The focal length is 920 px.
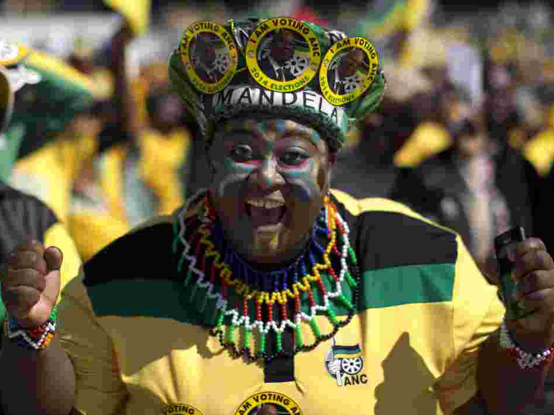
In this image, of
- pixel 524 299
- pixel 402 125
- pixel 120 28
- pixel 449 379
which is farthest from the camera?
pixel 120 28

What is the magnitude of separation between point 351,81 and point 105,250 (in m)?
0.87

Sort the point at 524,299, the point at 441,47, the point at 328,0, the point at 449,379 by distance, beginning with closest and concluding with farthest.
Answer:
the point at 524,299
the point at 449,379
the point at 441,47
the point at 328,0

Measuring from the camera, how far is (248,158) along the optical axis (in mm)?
2440

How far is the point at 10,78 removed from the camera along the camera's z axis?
365cm

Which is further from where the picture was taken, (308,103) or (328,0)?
(328,0)

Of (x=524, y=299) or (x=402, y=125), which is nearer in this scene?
(x=524, y=299)

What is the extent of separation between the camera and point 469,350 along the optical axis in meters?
2.54

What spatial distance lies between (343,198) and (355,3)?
24.7 m

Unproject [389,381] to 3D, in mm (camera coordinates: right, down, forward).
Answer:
(302, 467, 2475)

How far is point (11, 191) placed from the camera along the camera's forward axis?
131 inches

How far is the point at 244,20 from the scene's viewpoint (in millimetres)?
2516

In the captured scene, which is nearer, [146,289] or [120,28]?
[146,289]

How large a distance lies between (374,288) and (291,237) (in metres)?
0.28

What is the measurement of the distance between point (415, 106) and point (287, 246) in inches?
93.0

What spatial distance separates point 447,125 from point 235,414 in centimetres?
337

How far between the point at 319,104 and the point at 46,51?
613cm

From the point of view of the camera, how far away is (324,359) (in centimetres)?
248

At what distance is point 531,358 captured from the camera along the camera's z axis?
231cm

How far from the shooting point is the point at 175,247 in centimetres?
267

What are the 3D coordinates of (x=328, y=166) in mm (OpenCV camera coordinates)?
(143, -112, 2556)

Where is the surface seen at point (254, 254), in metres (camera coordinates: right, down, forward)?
(-0.06, 0.13, 2.49)

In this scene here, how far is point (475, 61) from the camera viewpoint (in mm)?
6245
